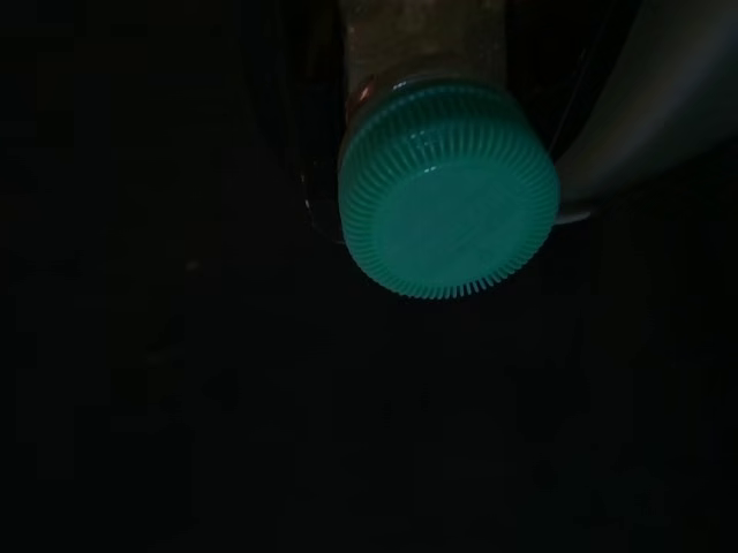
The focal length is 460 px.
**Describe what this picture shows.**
A round teal cap with a ribbed edge stands out near the top of a very dark scene, with a pale curved shape to its right.

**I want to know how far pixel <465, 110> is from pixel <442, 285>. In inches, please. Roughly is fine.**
1

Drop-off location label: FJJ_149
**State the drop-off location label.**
The drop-off location label is FJJ_149.

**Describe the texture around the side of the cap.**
fine vertical ridges

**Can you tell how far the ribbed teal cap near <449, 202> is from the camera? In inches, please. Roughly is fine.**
3

